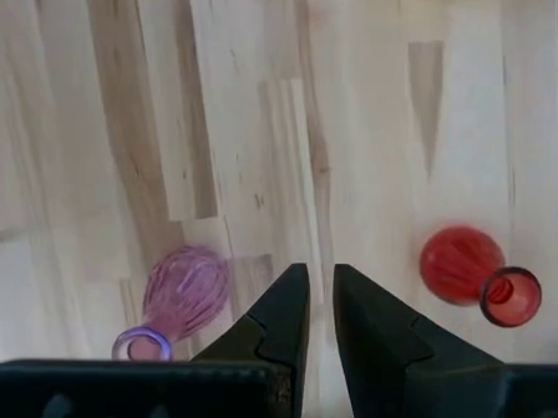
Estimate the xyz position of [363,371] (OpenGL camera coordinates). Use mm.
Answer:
(16, -32, -78)

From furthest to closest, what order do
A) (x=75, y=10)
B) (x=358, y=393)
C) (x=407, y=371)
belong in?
(x=75, y=10) > (x=358, y=393) > (x=407, y=371)

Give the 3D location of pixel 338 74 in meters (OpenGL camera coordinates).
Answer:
(0.052, 0.118, -0.352)

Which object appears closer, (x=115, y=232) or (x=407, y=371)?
(x=407, y=371)

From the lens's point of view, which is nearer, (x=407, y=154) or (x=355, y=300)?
(x=355, y=300)

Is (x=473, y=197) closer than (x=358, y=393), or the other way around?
(x=358, y=393)

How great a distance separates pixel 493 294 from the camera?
0.301 m

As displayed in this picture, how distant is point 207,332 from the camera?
1.252 feet

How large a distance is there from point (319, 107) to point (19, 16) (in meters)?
0.270

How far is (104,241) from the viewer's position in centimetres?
37.2

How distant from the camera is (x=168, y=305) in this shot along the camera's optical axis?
14.29 inches

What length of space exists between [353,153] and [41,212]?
287mm

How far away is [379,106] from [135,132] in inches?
8.56

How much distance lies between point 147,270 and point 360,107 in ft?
0.800

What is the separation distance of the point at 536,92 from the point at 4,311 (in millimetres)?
529

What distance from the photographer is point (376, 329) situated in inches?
2.73

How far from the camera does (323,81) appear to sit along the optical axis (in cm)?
35.3

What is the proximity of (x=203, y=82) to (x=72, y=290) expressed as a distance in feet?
0.745

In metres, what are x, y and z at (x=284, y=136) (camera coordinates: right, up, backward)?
(0.005, 0.065, -0.359)

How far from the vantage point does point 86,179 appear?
366 mm

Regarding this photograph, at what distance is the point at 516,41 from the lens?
0.347 m

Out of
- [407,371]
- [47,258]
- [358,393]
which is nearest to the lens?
[407,371]

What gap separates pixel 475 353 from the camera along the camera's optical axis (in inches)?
2.40
